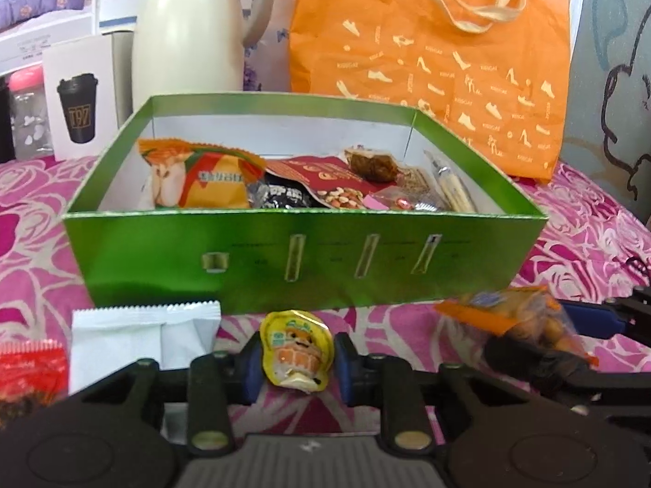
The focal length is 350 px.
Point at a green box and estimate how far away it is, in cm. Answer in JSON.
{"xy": [302, 253], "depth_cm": 16.3}
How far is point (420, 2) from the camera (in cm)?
32.1
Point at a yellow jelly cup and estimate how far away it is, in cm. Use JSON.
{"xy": [296, 352], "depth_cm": 14.0}
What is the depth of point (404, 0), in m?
0.321
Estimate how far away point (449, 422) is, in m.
0.077
